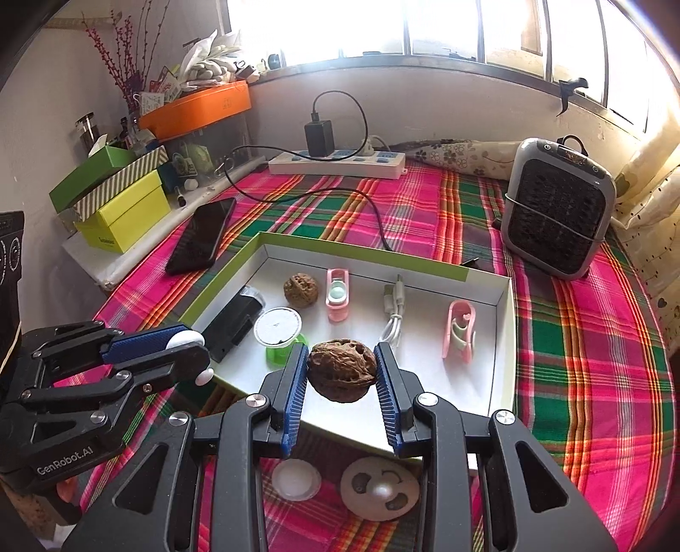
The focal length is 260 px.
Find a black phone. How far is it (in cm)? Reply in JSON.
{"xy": [203, 237], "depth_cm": 31.5}
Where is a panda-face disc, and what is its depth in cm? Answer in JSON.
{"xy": [380, 488], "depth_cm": 10.3}
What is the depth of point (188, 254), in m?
0.29
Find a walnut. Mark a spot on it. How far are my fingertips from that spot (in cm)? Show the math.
Where the fingertips would meet: pixel (340, 356), depth: about 12.9 cm
Walnut: pixel (300, 289), depth: about 21.0 cm
Forward = object depth - fingertip depth = 21.0 - 12.9 = 8.1 cm
Right of the fingertips: about -3.1 cm
Down from the fingertips: about -3.3 cm
Total distance = sqrt(forward^2 + right^2 + down^2) = sqrt(8.1^2 + (-3.1)^2 + (-3.3)^2) = 9.3 cm
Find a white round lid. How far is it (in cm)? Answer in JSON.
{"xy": [296, 480], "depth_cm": 11.6}
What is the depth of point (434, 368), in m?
0.17
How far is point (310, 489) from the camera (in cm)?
11.1
